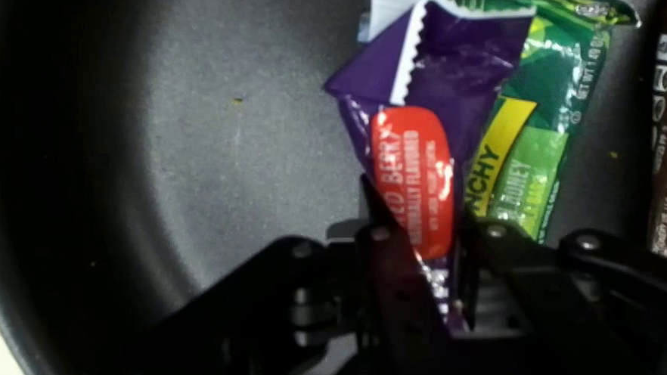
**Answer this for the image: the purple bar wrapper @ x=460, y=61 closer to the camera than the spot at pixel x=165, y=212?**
yep

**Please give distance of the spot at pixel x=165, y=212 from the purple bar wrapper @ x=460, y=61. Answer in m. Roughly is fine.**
approx. 0.13 metres

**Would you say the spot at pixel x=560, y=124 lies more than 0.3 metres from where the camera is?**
nope

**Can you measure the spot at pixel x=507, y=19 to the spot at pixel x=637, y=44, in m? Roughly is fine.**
approx. 0.06 metres

